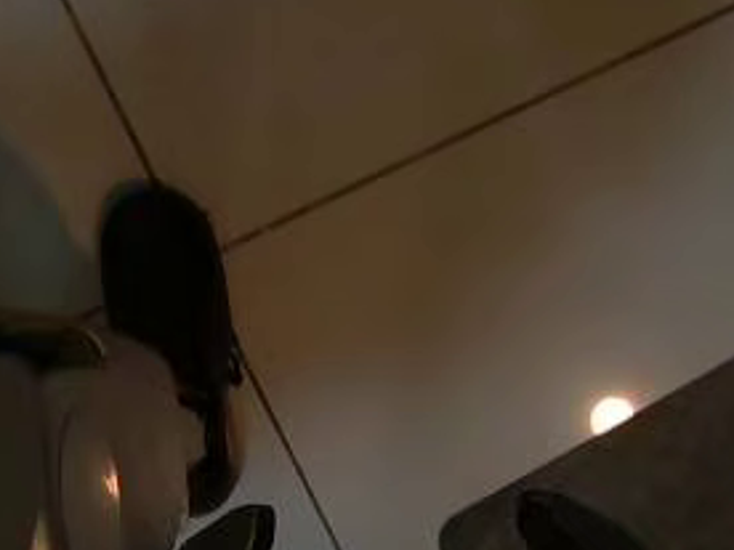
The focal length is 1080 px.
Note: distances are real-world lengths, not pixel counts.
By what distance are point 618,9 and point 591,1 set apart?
0.048 ft

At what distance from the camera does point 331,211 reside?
587 mm

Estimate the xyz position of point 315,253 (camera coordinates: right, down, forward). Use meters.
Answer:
(-0.029, -0.011, 0.589)

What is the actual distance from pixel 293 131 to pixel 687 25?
21.4 cm

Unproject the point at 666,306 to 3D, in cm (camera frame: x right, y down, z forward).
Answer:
(16.6, 1.9, 61.1)

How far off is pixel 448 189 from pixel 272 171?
3.73 inches

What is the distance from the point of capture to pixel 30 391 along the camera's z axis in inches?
10.41

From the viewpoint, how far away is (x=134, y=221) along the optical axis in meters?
0.566

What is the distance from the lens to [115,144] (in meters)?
0.571

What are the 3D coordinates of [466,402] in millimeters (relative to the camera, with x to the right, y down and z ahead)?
(56, 72, 609)

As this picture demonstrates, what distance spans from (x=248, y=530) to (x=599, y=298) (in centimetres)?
52.8

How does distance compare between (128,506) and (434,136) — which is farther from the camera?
(434,136)

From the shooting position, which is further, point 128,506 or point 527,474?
point 527,474

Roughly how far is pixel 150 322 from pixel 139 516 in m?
0.262

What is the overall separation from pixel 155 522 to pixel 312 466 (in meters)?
0.290

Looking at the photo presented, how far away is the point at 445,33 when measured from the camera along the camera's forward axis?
22.80 inches

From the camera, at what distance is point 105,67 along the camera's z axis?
0.565 m

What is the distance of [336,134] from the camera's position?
22.89 inches

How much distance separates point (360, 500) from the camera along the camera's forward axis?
61.2 cm

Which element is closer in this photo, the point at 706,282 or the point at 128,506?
the point at 128,506

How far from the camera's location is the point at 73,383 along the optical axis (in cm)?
28.8
